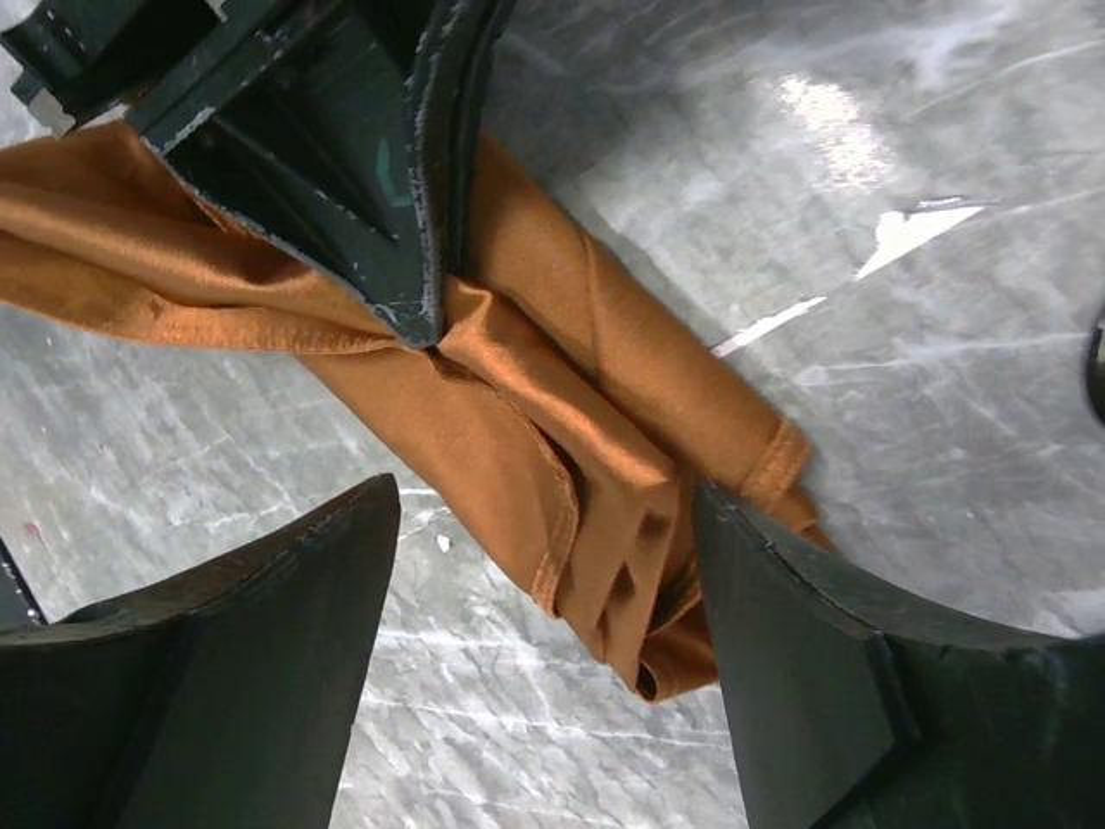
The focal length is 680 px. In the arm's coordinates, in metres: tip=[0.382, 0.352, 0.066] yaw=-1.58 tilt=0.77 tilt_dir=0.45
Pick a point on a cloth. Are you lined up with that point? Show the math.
Cloth: at (565, 415)
Spot straight below the gripper: (578, 470)
Gap right in the image ~ -0.001 m
Gap up in the image ~ 0.015 m
Image right, in the arm's axes = (cos(yaw), sin(yaw)) = (cos(-1.58), sin(-1.58)) = (-0.009, -1.000)
Image up, in the arm's axes = (-sin(yaw), cos(yaw)) = (1.000, -0.009)
Move = gap right * image right + gap up * image up = -0.001 * (-0.009, -1.000) + 0.015 * (1.000, -0.009) = (0.015, 0.001) m
Target = tip + move = (0.382, 0.352) + (0.015, 0.001) = (0.397, 0.353) m
Length of the move = sqrt(0.015**2 + 0.001**2) = 0.015 m
Lined up (within 0.02 m)? 0.015 < 0.02, so yes
